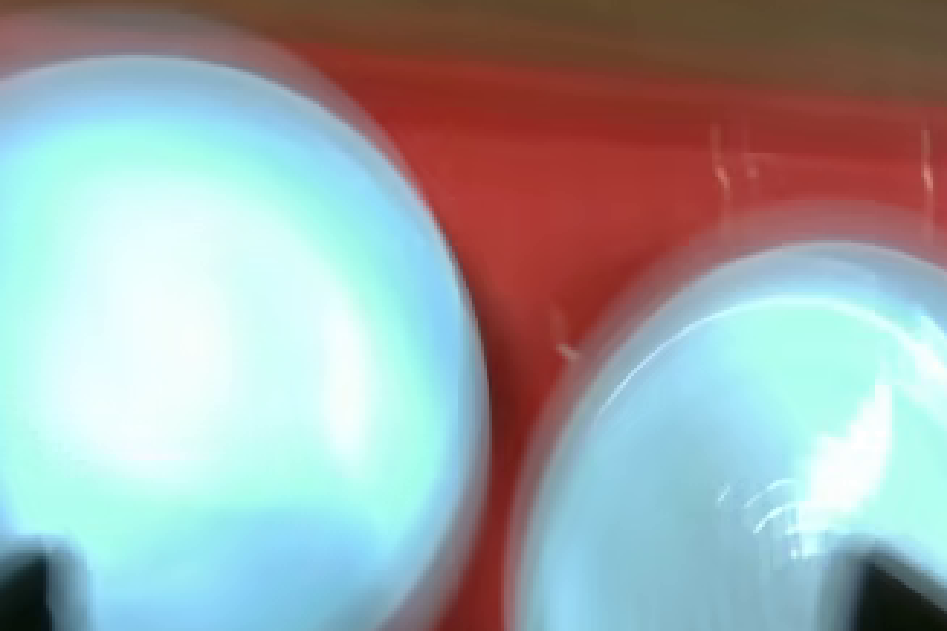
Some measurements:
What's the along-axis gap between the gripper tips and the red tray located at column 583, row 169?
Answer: 17.1 cm.
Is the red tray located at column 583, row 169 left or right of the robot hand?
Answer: Right.
